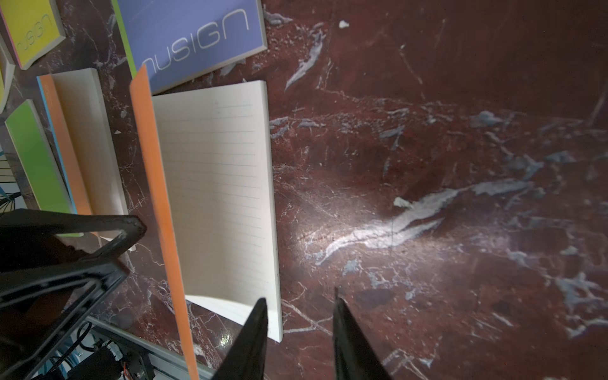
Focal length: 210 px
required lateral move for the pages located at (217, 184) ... left
